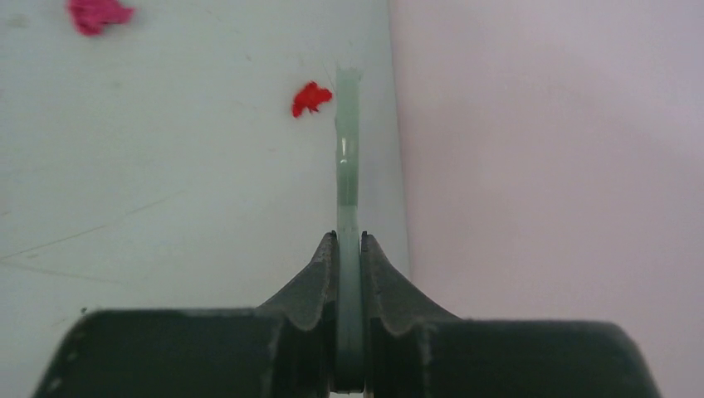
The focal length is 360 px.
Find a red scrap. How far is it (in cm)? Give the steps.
Location: (314, 94)
Opposite edges: (299, 91), (318, 110)
Apparent size = √((318 - 299)² + (110 - 91)²) = 27 px
Actual size ≈ 3.3 cm
Depth = focal length · actual size / apparent size = 360 · 3.3 / 27 = 44.0 cm
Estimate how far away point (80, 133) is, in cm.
29.8
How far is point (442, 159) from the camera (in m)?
0.545
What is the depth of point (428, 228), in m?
0.596
